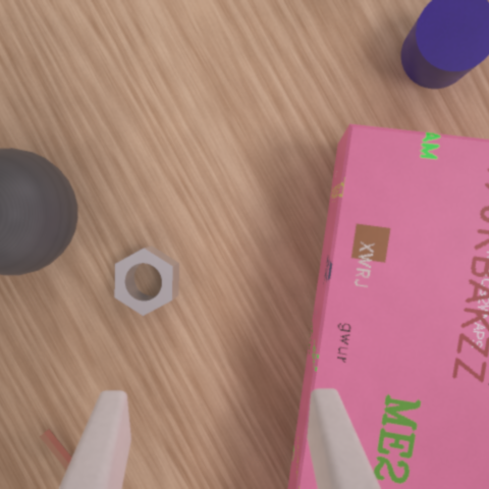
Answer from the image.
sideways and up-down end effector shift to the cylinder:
right by 2.5 inches, then up by 2.0 inches
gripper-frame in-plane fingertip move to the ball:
left by 2.3 inches, then up by 0.2 inches
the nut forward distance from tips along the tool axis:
3.6 inches
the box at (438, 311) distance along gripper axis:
1.7 inches
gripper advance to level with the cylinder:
3.5 inches
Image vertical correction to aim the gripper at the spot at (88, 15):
up
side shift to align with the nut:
left by 1.2 inches
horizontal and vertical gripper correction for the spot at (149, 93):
left by 0.9 inches, then up by 1.2 inches
